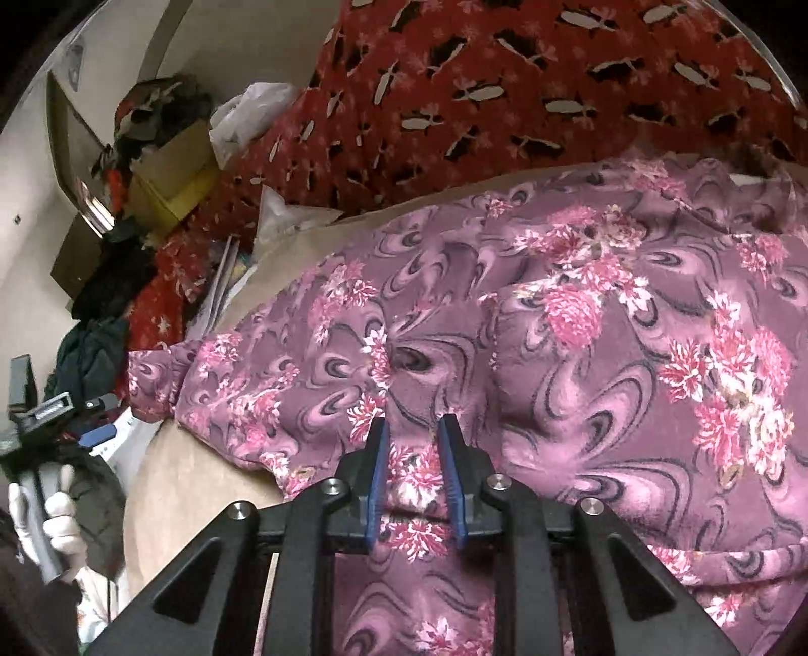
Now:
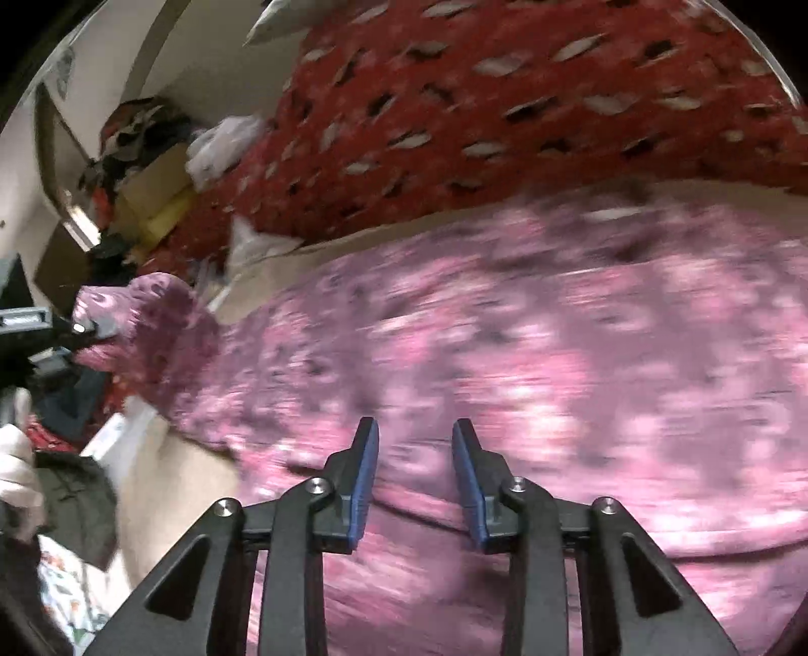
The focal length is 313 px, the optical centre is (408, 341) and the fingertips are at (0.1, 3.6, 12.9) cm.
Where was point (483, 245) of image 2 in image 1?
[617, 197]
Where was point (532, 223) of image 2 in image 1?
[663, 179]
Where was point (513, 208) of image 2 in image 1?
[635, 161]
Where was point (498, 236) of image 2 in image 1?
[632, 189]
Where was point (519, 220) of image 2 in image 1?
[646, 173]
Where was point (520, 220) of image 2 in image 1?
[647, 173]
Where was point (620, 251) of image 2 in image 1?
[758, 219]
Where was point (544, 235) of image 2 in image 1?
[685, 192]
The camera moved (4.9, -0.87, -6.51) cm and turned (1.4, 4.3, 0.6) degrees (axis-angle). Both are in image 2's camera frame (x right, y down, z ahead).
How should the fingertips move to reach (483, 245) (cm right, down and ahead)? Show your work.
Match in image 1: (617, 197)
Lens distortion: too large to triangulate
Estimated depth ≈ 20.3 cm
Right of the camera ≈ 5.2 cm
Down from the camera ≈ -6.6 cm
Offset = (right, down, depth) − fingertips = (5.2, -6.6, 20.3) − (0.1, 3.6, 12.9) = (5.1, -10.2, 7.4) cm
Between the fingers? no
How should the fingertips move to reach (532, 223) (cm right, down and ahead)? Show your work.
Match in image 1: (663, 179)
Lens distortion: too large to triangulate
Estimated depth ≈ 19.0 cm
Right of the camera ≈ 8.4 cm
Down from the camera ≈ -8.0 cm
Offset = (right, down, depth) − fingertips = (8.4, -8.0, 19.0) − (0.1, 3.6, 12.9) = (8.3, -11.6, 6.1) cm
Between the fingers? no
